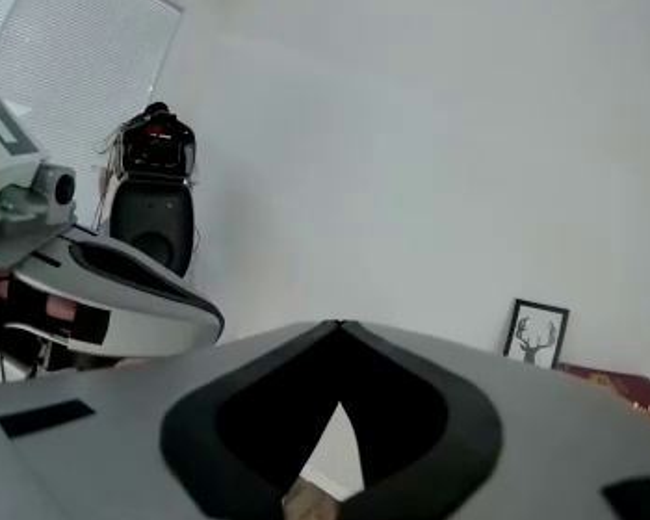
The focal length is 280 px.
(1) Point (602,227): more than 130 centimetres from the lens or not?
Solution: no
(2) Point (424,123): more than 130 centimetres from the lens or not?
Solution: no
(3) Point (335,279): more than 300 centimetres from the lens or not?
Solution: no
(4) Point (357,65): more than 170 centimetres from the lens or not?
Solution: no
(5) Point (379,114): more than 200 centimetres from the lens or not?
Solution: no
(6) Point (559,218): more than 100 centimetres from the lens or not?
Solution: no
